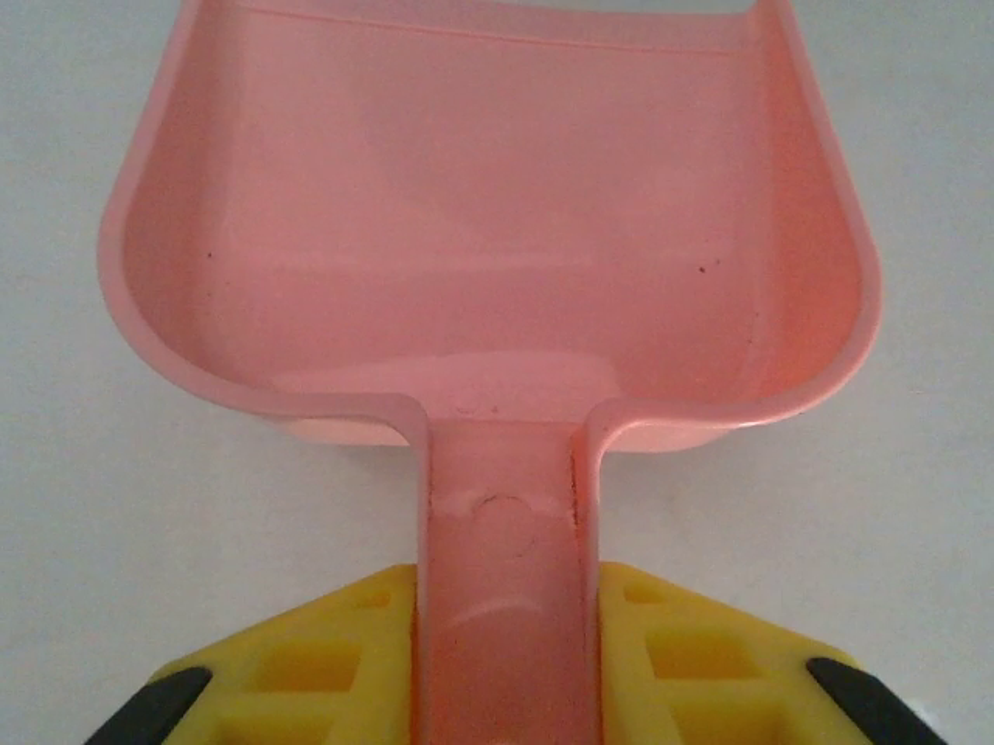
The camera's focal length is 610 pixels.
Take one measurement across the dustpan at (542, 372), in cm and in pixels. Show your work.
True span ≈ 10.9 cm
Endpoints: (160, 372), (853, 372)
Span in the image = 853 - 160 = 693 px
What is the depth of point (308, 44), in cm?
14.7
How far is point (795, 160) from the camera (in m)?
0.134
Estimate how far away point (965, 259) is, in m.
0.192
